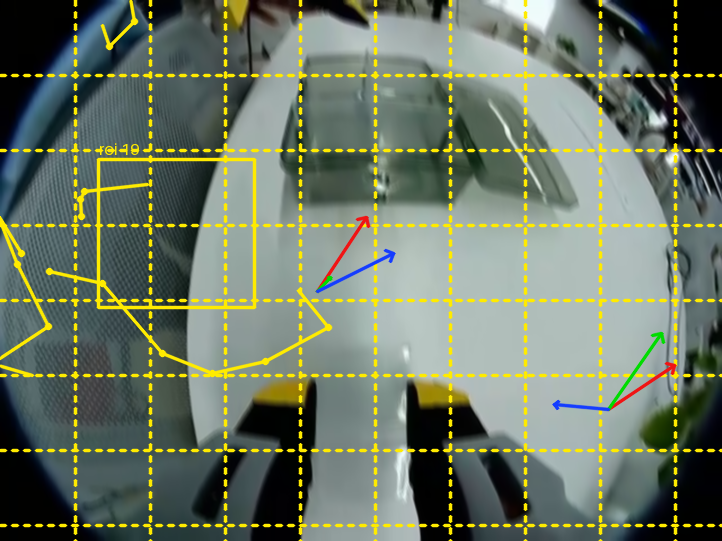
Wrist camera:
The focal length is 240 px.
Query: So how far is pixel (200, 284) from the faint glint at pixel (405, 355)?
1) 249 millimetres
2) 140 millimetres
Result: 2
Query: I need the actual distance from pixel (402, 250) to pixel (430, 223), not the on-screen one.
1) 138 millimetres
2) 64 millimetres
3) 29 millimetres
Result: 3
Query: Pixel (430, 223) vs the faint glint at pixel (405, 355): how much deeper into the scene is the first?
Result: 25 millimetres.
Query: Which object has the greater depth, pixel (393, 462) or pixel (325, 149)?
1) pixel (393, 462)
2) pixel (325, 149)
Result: 2
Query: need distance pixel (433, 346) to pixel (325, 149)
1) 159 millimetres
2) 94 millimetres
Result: 1
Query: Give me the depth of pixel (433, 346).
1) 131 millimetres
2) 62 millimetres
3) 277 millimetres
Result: 1
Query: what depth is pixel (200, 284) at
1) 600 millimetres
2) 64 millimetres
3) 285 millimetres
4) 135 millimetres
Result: 4
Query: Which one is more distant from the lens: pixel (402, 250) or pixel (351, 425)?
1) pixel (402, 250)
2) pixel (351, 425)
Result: 1
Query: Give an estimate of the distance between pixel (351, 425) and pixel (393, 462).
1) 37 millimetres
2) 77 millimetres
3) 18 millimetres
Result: 1
